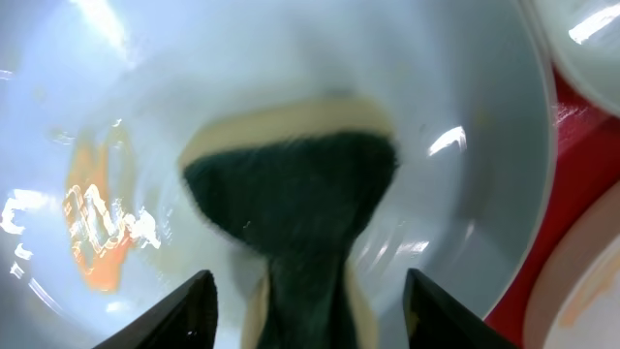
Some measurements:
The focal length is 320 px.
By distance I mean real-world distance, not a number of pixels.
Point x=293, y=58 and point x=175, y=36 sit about 32 mm from each other.
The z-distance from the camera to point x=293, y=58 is 91 mm.
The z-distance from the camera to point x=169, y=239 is 109 mm.
